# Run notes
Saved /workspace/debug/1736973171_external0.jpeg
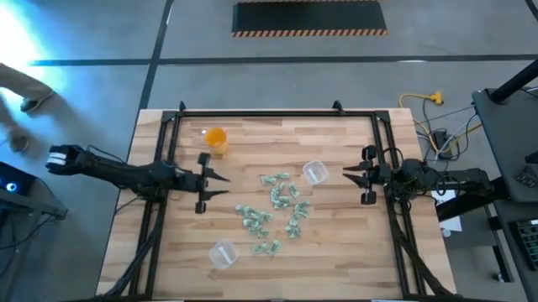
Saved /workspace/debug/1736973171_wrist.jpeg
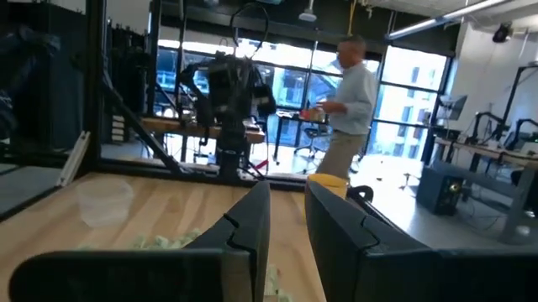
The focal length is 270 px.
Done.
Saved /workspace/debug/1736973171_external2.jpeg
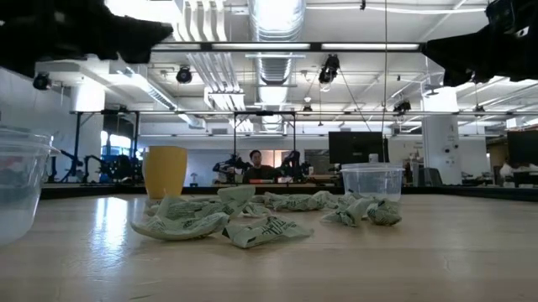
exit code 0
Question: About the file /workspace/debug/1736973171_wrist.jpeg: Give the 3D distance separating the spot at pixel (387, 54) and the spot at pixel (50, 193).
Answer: 16.4 feet

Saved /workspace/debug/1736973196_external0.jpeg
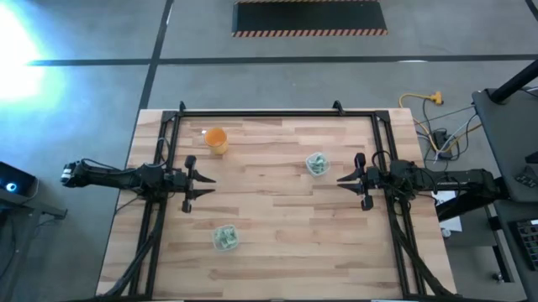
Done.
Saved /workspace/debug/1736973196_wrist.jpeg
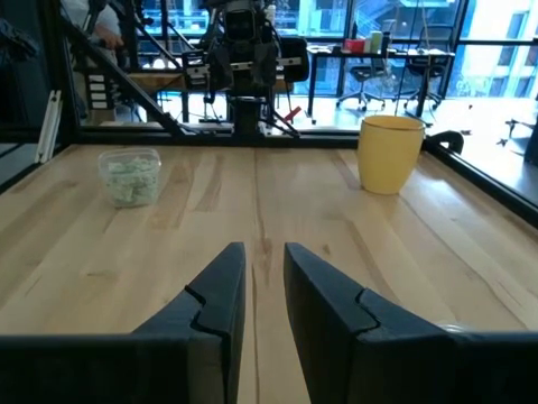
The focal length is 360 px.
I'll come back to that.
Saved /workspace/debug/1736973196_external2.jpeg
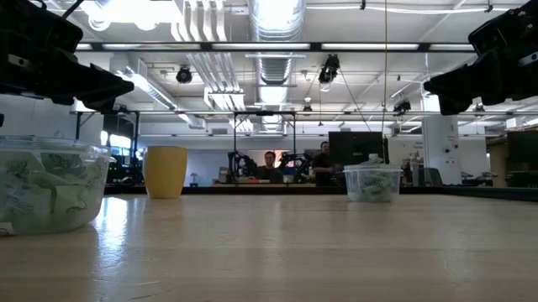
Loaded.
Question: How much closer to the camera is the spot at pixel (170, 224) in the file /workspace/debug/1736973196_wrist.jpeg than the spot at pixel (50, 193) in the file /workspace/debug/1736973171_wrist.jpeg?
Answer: 0.4 feet

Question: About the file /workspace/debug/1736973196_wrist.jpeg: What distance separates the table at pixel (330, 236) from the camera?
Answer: 1.5 feet

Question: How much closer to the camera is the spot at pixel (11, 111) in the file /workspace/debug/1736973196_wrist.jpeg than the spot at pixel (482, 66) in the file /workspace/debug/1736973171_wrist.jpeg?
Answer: 10.7 feet

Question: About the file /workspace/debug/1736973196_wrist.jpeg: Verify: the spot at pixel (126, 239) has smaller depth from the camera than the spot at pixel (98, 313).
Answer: nope

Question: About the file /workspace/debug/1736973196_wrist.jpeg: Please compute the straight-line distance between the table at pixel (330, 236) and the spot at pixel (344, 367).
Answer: 1.2 feet

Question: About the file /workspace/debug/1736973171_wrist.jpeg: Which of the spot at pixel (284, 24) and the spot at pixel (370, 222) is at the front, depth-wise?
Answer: the spot at pixel (370, 222)

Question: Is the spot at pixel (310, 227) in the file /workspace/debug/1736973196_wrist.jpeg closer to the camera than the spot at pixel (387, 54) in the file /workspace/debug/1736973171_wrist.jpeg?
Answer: yep

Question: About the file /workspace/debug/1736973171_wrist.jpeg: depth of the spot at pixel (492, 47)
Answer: 13.1 feet

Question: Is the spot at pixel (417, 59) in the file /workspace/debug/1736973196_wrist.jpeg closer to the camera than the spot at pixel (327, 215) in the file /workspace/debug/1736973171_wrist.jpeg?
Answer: nope

